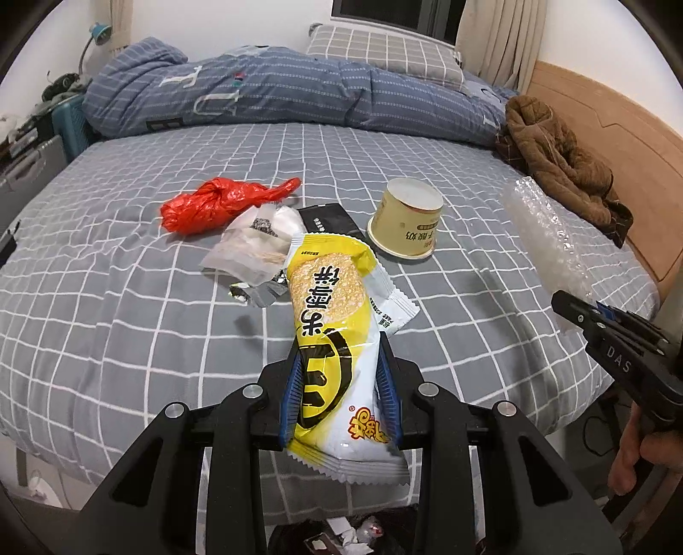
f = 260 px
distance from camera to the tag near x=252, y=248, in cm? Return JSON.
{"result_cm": 23.2}
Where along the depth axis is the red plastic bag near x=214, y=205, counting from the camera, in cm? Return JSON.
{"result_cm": 25.9}
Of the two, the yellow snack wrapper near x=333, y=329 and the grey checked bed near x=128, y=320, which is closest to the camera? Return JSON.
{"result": "yellow snack wrapper"}
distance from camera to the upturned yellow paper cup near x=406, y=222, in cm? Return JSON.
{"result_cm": 25.9}
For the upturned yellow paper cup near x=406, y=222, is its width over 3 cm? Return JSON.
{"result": true}
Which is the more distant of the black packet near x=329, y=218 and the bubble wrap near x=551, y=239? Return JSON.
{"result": "black packet"}
